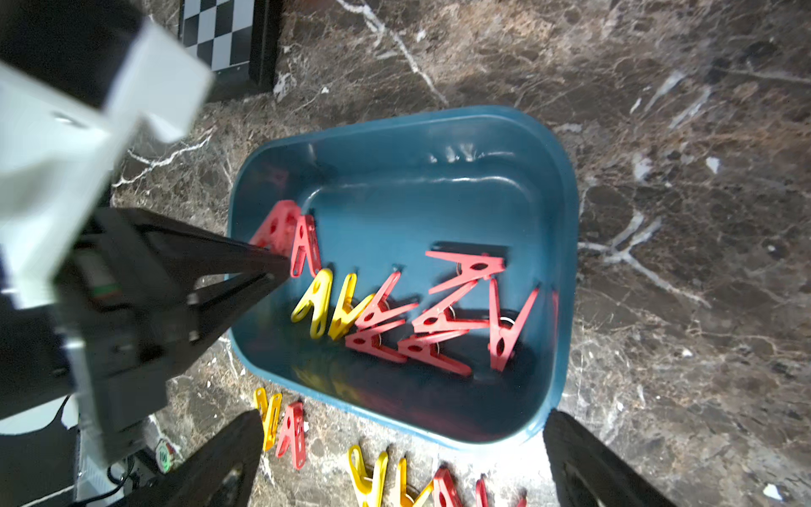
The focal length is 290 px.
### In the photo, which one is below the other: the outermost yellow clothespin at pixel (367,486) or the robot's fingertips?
the outermost yellow clothespin at pixel (367,486)

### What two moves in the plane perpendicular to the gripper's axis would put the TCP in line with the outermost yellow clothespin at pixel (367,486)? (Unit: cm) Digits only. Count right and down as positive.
(-2.9, 17.5)

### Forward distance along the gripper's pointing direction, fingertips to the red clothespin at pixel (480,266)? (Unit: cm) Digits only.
11.5

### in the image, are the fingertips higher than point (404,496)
yes

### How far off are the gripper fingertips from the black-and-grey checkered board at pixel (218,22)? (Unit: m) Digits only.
0.406

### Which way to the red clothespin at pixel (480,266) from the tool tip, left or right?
right

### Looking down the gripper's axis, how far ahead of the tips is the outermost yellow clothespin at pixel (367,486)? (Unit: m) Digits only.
0.071

